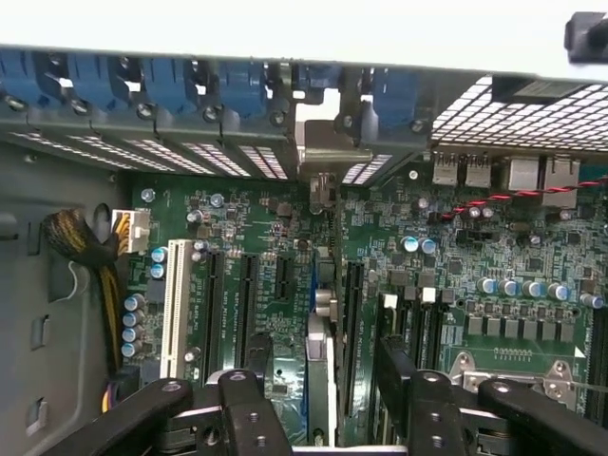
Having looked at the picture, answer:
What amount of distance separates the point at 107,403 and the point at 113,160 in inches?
5.01

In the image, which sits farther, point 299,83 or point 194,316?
point 194,316

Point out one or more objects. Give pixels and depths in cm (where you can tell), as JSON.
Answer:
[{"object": "gpu", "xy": [322, 381]}, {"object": "green motherboard", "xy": [475, 247], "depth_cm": 21.8}]

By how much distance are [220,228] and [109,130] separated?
0.363 feet

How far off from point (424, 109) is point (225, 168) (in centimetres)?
10.5

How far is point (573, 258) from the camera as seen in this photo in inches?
8.52

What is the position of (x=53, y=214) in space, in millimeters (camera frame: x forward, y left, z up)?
(161, 108, 8)

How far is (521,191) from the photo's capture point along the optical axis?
17.4 cm

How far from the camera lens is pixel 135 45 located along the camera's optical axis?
7.1cm

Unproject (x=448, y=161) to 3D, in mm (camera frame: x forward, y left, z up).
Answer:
(202, -79, 38)

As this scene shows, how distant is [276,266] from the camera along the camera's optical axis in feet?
0.707

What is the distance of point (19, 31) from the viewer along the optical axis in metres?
0.071

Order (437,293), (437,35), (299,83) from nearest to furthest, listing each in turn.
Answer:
1. (437,35)
2. (299,83)
3. (437,293)

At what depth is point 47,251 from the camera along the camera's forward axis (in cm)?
16.7

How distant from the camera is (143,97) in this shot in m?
0.112

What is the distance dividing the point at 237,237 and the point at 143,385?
0.105 meters

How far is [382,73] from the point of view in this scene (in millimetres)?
97

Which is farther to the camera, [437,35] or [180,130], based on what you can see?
[180,130]
